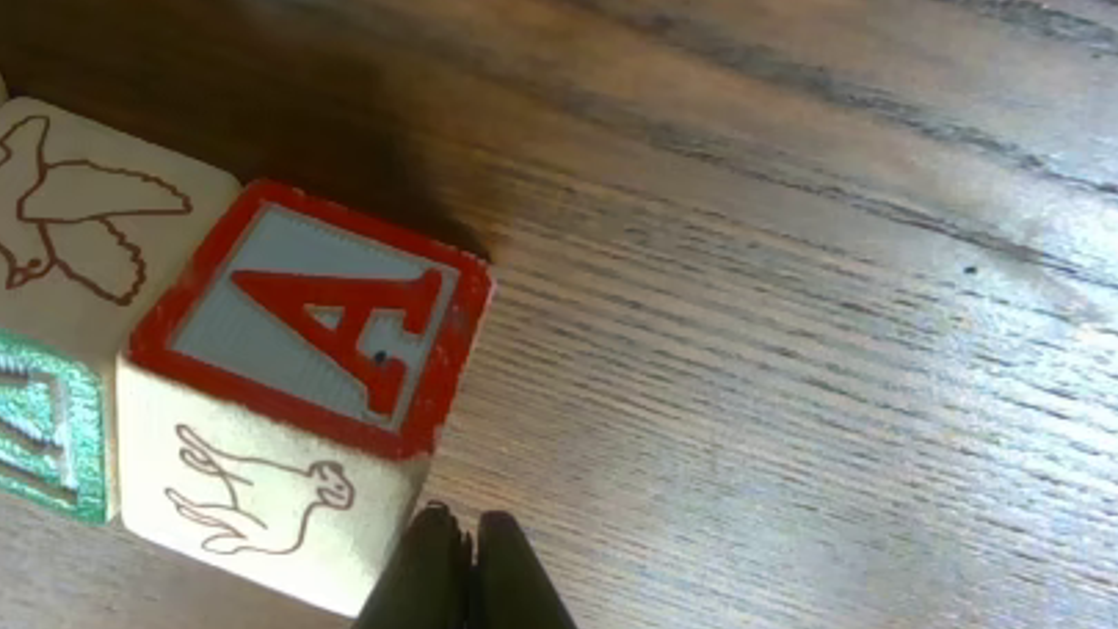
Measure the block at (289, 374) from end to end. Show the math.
Real size ≈ 3.8 cm
Endpoints: (216, 563), (352, 213)
Size in pixels = √((352 − 216)² + (563 − 213)²) = 375 px
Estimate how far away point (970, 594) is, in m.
0.112
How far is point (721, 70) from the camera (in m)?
0.079
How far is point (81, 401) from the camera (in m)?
0.082
